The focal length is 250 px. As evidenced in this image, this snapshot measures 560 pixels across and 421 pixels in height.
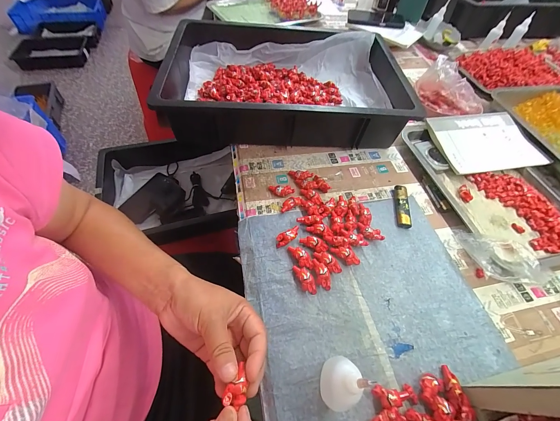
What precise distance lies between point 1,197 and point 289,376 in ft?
0.976

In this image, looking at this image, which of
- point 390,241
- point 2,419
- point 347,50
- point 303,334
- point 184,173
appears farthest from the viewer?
point 184,173

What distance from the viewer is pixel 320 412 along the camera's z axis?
0.848 feet

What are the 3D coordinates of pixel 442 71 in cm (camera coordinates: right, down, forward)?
(30.3, -25.8, 46.7)

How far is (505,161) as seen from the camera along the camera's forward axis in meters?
0.469

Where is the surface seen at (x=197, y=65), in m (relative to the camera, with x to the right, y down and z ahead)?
(-0.186, -0.326, 0.564)

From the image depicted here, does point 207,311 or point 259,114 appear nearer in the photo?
point 207,311

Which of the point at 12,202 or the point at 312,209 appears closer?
the point at 12,202

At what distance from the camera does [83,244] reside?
299mm

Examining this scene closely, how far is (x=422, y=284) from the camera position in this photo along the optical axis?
1.131ft

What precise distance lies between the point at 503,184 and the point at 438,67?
251mm

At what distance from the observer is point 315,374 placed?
277mm

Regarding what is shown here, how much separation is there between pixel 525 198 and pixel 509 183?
0.118ft

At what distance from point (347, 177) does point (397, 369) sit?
0.290 m

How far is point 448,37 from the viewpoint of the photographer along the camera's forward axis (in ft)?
2.457

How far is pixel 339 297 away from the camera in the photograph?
327 mm

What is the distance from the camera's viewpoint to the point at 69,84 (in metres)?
1.831

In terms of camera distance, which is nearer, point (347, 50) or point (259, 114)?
point (259, 114)

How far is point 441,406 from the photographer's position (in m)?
0.259

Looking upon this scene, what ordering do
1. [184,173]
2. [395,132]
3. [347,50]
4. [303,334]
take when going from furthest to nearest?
[184,173], [347,50], [395,132], [303,334]

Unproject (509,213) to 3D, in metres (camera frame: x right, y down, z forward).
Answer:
(0.389, 0.005, 0.424)

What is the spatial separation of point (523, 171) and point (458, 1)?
2.148ft

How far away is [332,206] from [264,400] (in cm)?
26.5
